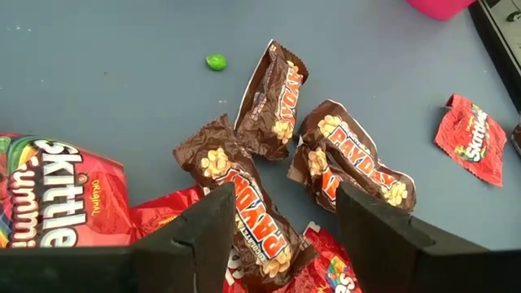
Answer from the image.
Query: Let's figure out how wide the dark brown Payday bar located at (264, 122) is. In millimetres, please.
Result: For the dark brown Payday bar located at (264, 122), the width is 39 millimeters.
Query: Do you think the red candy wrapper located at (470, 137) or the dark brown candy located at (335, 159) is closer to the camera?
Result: Of the red candy wrapper located at (470, 137) and the dark brown candy located at (335, 159), the lower depth value goes to the dark brown candy.
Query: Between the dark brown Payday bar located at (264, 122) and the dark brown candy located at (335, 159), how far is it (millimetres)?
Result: Measured point to point, the dark brown candy located at (335, 159) and the dark brown Payday bar located at (264, 122) are 54 millimeters apart.
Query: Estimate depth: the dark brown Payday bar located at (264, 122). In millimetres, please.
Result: The camera is separated from the dark brown Payday bar located at (264, 122) by 163 millimeters.
